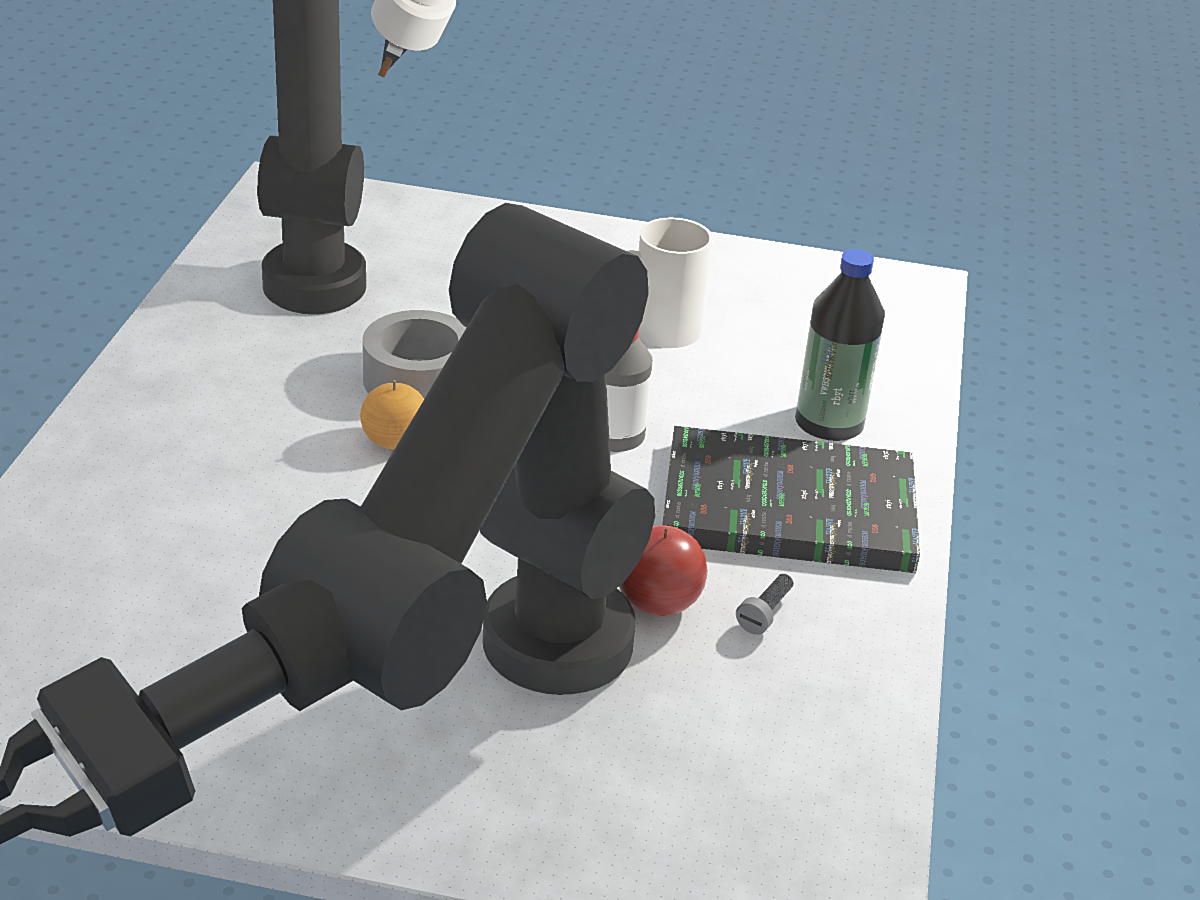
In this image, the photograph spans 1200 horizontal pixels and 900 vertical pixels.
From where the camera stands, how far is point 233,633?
1.46 metres

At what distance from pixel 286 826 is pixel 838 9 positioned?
11.449 feet

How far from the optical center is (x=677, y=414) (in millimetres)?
1758

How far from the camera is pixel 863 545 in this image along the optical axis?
157.6 centimetres

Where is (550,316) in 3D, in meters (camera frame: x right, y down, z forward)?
(-0.033, -0.088, 1.189)

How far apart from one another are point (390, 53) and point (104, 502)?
0.71 meters

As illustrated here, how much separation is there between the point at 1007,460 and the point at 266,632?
80.22 inches

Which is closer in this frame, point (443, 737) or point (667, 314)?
point (443, 737)

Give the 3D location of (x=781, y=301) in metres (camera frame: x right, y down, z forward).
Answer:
(0.196, -0.160, 1.946)

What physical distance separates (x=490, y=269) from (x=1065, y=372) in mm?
2110

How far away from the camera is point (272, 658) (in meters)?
1.05

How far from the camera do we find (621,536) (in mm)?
1371

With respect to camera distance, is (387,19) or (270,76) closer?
(387,19)

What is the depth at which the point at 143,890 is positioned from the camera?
2.08m

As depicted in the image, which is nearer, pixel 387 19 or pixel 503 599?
pixel 503 599

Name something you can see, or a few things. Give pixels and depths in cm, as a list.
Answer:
- bolt [762,606]: 148.8 cm
- mug [674,280]: 180.8 cm

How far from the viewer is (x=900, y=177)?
12.125 ft

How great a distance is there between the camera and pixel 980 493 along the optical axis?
282.4cm
